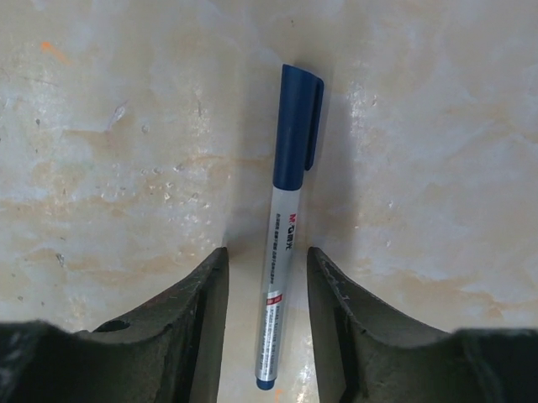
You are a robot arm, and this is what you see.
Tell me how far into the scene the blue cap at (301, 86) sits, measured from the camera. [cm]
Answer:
Its depth is about 11.7 centimeters.
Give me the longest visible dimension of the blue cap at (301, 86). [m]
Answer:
Looks like 0.040 meters.
